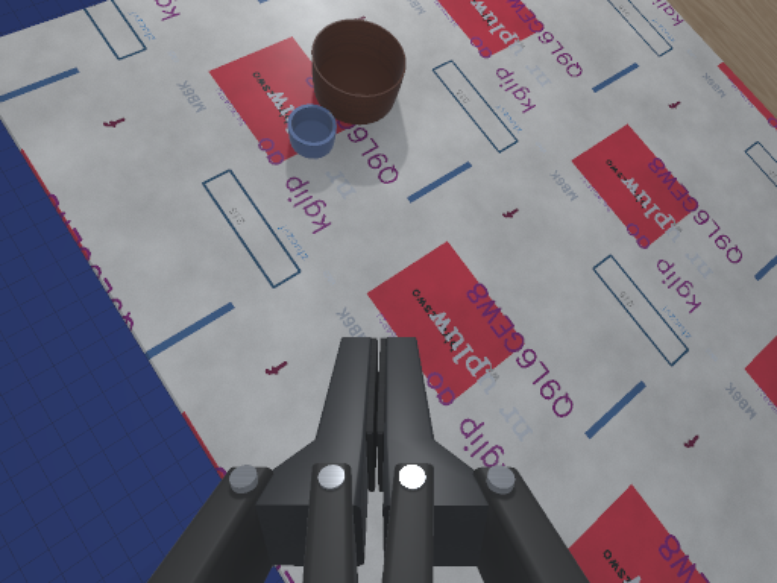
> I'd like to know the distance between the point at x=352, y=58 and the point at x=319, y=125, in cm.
About 8 centimeters
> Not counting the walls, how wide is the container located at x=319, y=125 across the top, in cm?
About 3 centimeters
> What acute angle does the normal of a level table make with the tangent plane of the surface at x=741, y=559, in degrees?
About 90 degrees
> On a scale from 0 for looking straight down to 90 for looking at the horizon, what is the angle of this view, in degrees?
About 19 degrees
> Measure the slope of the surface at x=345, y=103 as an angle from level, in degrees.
About 88 degrees
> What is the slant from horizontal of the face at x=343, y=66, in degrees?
About 0 degrees
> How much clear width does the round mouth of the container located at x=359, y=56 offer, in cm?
About 7 centimeters
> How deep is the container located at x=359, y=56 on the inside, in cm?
About 3 centimeters
